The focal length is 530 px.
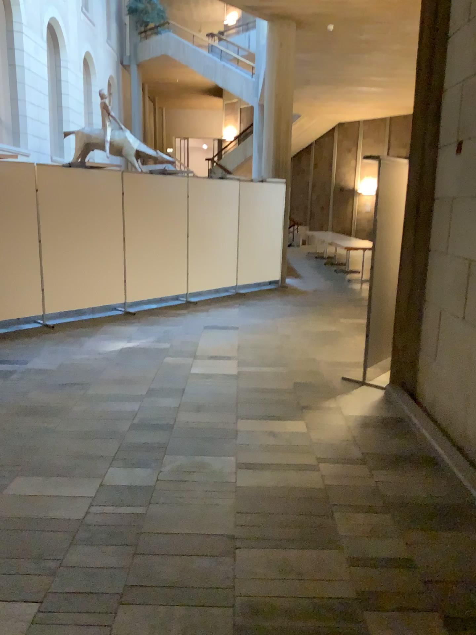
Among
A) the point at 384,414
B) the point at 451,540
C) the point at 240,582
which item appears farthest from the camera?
the point at 384,414

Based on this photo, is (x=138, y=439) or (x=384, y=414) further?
(x=384, y=414)

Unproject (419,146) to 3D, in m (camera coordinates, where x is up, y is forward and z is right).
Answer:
(1.26, 4.03, 1.39)

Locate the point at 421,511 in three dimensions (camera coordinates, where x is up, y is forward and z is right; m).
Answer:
(-1.04, 2.73, 0.96)

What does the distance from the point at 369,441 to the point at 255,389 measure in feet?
3.77

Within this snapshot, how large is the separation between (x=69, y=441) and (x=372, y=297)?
279 centimetres

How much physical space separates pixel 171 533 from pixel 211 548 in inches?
8.7

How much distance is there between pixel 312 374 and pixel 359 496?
1.92 metres

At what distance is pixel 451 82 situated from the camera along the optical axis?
12.3ft

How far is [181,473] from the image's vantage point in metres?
3.07

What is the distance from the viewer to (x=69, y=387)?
427cm

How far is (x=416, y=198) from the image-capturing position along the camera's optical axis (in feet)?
13.4

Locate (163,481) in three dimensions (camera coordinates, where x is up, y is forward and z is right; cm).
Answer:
(-97, 298, -42)

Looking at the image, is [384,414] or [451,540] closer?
[451,540]

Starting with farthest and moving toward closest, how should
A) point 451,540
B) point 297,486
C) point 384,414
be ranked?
point 384,414 > point 297,486 > point 451,540

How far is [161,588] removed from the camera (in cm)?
214

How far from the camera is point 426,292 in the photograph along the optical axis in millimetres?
4152

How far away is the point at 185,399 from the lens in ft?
13.6

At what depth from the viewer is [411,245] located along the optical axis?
4133mm

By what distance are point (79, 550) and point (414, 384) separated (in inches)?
116

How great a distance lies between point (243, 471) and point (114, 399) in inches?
55.9

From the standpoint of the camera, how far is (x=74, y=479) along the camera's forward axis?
2.96 metres

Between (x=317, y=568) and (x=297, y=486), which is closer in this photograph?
(x=317, y=568)
